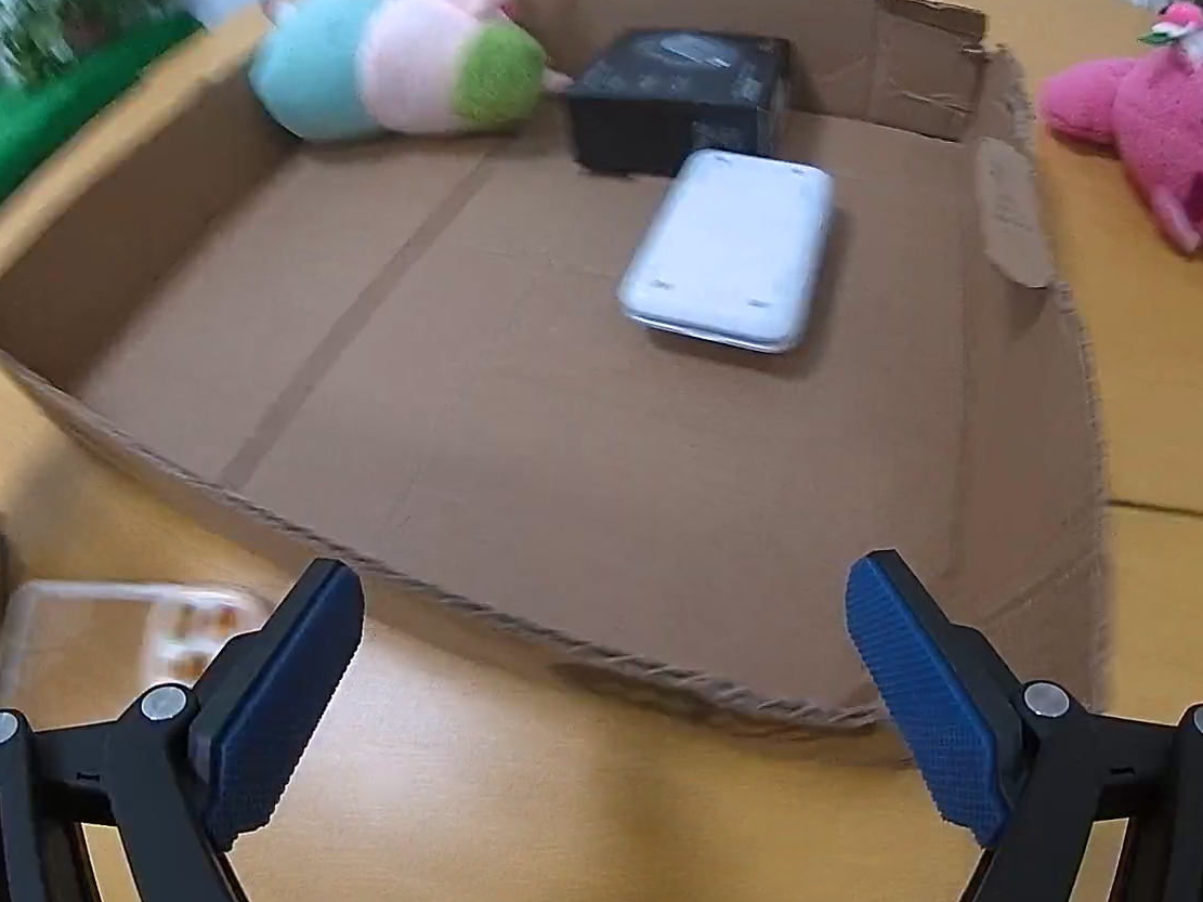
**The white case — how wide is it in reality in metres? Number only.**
0.073

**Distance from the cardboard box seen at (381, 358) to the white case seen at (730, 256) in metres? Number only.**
0.153

